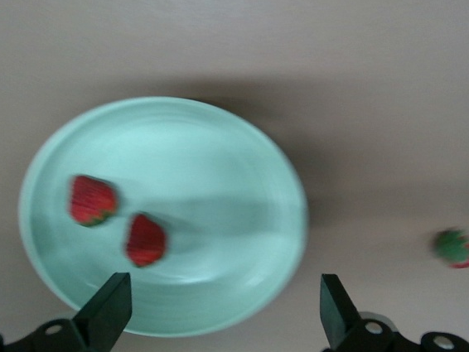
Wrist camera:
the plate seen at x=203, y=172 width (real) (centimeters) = 19.9
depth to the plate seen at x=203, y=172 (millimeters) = 243
